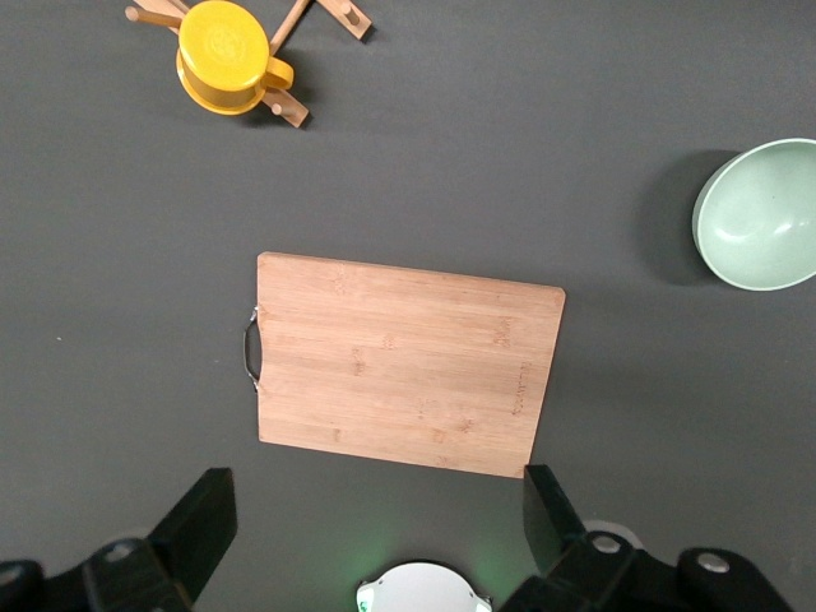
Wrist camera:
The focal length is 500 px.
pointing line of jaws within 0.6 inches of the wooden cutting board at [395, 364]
No.
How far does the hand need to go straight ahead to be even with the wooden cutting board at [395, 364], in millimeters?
391
